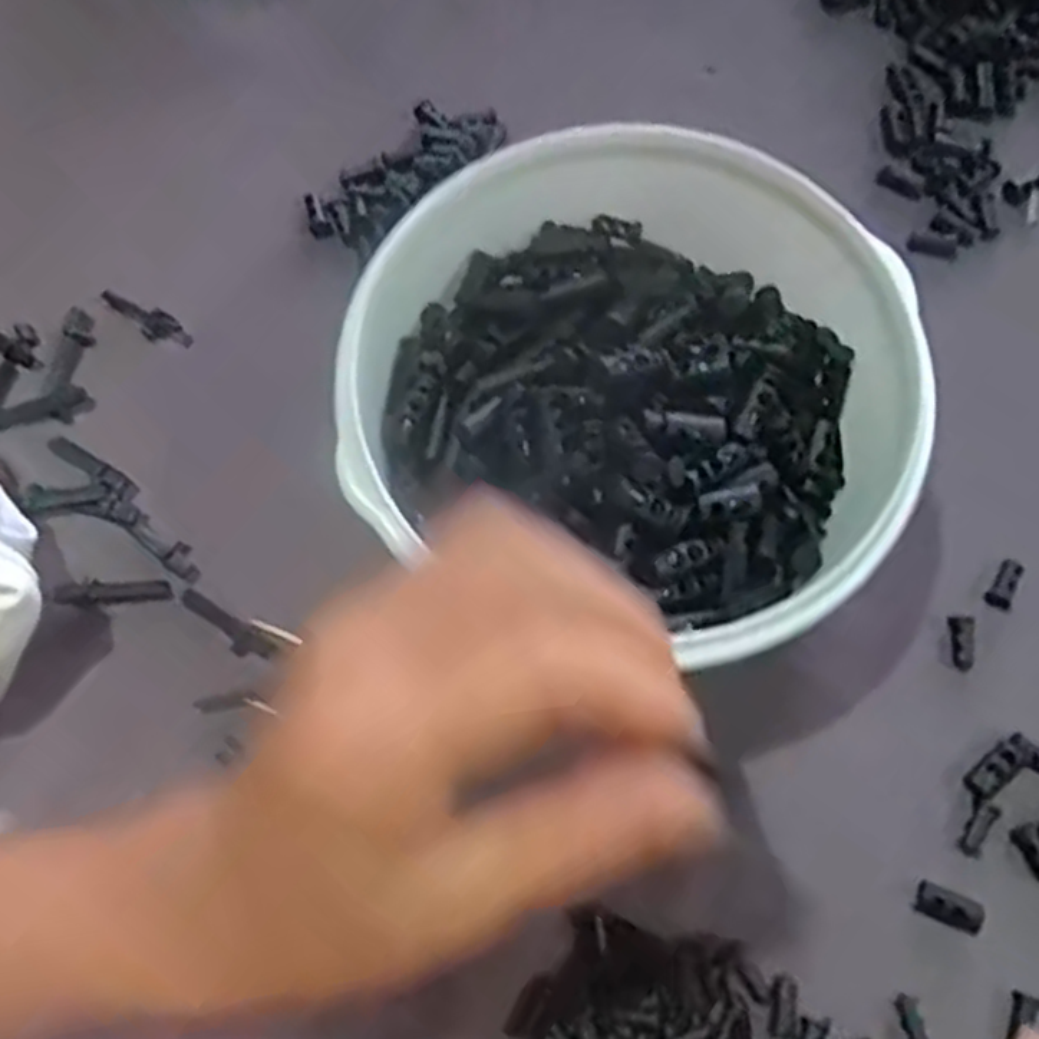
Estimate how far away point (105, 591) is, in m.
0.335
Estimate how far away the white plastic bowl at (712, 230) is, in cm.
31.3
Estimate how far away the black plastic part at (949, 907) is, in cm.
30.0
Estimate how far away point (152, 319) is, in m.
0.368
